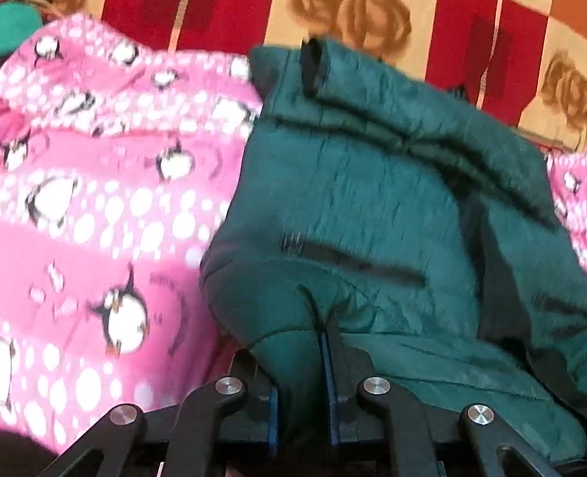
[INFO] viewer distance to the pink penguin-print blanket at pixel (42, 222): 212 millimeters
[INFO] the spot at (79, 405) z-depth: 160 millimeters
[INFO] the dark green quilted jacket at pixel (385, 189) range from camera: 290 millimeters
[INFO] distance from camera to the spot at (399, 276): 239 millimeters
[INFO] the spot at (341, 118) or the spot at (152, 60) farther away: the spot at (152, 60)
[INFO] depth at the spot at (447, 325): 218 millimeters
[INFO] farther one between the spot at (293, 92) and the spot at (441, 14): the spot at (441, 14)
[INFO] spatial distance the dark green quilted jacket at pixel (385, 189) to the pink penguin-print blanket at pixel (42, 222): 288 millimeters
